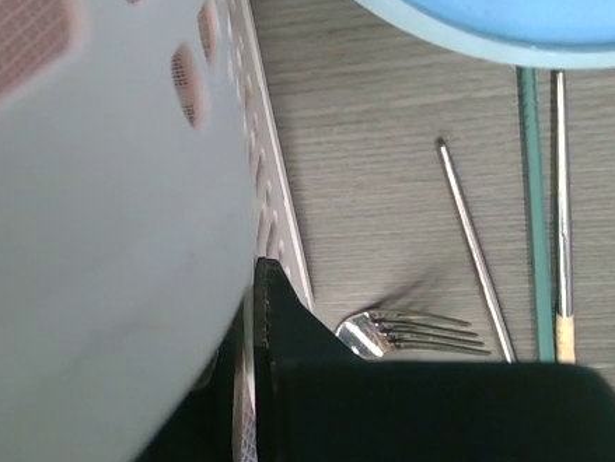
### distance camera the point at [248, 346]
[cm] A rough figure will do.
Roughly 9 centimetres from the viewpoint.

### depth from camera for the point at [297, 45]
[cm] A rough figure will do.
Roughly 18 centimetres.

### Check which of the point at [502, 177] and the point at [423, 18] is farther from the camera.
The point at [502, 177] is further.

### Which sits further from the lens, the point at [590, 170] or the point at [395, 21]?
Farther: the point at [590, 170]

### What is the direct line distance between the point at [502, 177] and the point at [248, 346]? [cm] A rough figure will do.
Roughly 14 centimetres in a straight line.

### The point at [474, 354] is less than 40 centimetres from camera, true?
yep

